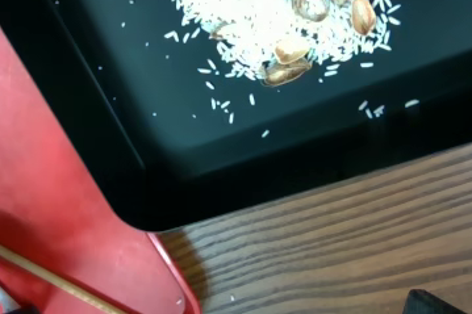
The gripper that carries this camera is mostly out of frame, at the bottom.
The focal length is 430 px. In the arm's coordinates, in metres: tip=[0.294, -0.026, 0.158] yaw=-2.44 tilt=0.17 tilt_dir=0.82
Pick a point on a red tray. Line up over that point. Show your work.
Red tray: pixel (11, 181)
Where the gripper would land: (246, 90)
Offset right in the image ~ -0.165 m
Offset up in the image ~ -0.079 m
Image right, in the arm's axes = (cos(yaw), sin(yaw)) = (cos(-2.44), sin(-2.44)) = (-0.764, -0.645)
Image up, in the arm's axes = (-sin(yaw), cos(yaw)) = (0.645, -0.764)
Move = offset right * image right + offset up * image up = -0.165 * (-0.764, -0.645) + (-0.079) * (0.645, -0.764) = (0.075, 0.167) m
Goal = tip + move = (0.294, -0.026) + (0.075, 0.167) = (0.369, 0.141) m
Length of the move = sqrt(0.075**2 + 0.167**2) = 0.183 m
Lined up before moving (within 0.02 m)? 0.183 >= 0.02, so no
